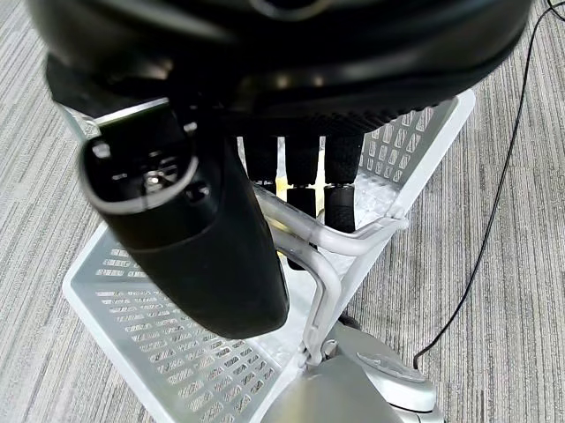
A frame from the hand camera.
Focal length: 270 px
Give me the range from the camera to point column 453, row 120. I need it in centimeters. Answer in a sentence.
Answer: The range from the camera to point column 453, row 120 is 23.2 cm.
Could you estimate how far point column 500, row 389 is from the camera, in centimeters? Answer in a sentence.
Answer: Point column 500, row 389 appears at a camera distance of 50.0 cm.
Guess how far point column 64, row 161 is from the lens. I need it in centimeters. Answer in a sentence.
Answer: The estimated depth of point column 64, row 161 from the camera is 85.3 cm.
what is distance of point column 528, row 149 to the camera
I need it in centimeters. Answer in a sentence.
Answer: The distance from the camera to point column 528, row 149 is 64.6 cm.
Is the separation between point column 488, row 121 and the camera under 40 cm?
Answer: No.
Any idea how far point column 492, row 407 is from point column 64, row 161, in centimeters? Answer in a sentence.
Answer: A straight line from point column 492, row 407 to point column 64, row 161 would be 126.9 cm long.
